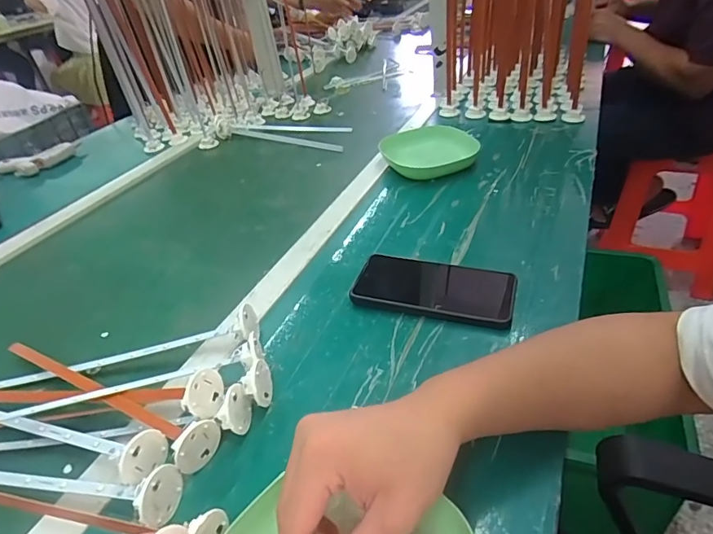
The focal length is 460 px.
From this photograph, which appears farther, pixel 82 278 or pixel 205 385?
pixel 82 278

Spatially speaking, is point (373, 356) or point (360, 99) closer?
point (373, 356)

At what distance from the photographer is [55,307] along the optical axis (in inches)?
22.41

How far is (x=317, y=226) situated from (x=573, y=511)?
22.20 inches

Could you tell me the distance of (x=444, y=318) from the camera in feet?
1.489

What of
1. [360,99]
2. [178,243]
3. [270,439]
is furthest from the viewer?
[360,99]

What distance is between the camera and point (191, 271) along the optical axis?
609 mm

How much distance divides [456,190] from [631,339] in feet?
1.207

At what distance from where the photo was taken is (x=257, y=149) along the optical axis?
0.910 meters

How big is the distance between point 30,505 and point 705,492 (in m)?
0.595

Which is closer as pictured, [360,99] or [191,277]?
[191,277]

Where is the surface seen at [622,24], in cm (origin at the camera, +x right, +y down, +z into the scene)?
(73.8, -67.1, 124.0)

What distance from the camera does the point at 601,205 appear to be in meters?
1.541

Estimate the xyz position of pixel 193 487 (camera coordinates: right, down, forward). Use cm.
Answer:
(-12.2, 16.5, 35.4)

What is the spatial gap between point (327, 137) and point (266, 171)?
6.84 inches

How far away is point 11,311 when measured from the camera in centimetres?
57.3

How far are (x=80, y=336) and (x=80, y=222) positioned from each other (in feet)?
0.959

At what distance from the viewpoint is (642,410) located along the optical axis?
328 millimetres

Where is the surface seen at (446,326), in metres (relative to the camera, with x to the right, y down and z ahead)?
(0.088, 0.058, 0.446)

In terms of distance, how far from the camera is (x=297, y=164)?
32.10 inches

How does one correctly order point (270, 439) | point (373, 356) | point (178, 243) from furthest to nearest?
point (178, 243)
point (373, 356)
point (270, 439)

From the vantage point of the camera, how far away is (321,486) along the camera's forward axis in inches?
9.22

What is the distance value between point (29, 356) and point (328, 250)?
32.8cm
